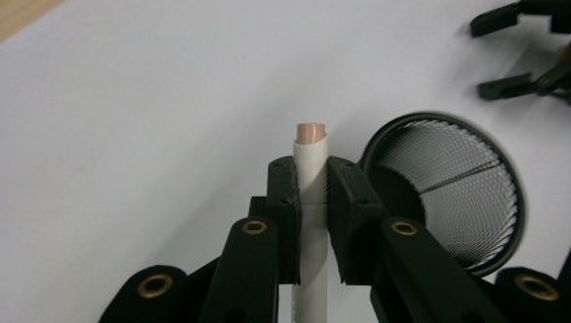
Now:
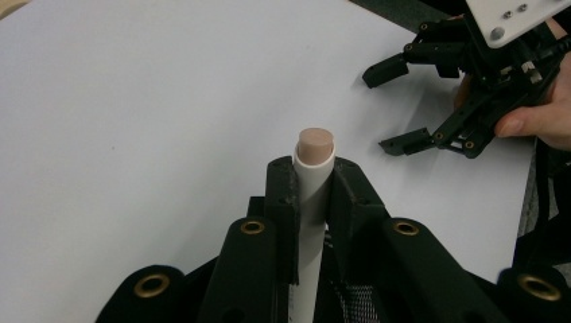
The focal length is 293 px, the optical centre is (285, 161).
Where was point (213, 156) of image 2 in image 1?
[325, 76]
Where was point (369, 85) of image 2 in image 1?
[474, 34]
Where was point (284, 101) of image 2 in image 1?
[391, 38]
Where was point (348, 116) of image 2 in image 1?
[448, 60]
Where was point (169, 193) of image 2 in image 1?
[287, 100]
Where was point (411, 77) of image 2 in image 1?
[517, 30]
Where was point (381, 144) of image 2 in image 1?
[480, 86]
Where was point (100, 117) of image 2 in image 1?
[233, 31]
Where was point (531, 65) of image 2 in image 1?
out of view
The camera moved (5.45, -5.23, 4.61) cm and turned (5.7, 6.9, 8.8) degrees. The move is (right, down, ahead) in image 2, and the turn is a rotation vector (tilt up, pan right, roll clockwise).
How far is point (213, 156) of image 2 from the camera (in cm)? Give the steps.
Match in image 1: (325, 76)
Lens distortion: small
Without the rotation = (325, 76) rotated by (-5.7, -6.9, -8.8) degrees = (278, 105)
Parallax in x = 278 − 213 = 65 px
Pixels from centre = 278 − 285 = -7 px
Depth = (focal length × move right − pixels from centre × move ahead) / parallax = (293 × 5.45 − (-7) × 4.61) / 65 = (1596.85 − (-32.27)) / 65 = 1629.12 / 65 = 25.1 cm
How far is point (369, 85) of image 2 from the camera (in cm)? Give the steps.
Match in image 1: (474, 34)
Lens distortion: small
Without the rotation = (474, 34) rotated by (-5.7, -6.9, -8.8) degrees = (405, 52)
Parallax in x = 405 − 369 = 36 px
Pixels from centre = 405 − 285 = 120 px
Depth = (focal length × move right − pixels from centre × move ahead) / parallax = (293 × 5.45 − 120 × 4.61) / 36 = (1596.85 − 553.2) / 36 = 1043.65 / 36 = 29.0 cm
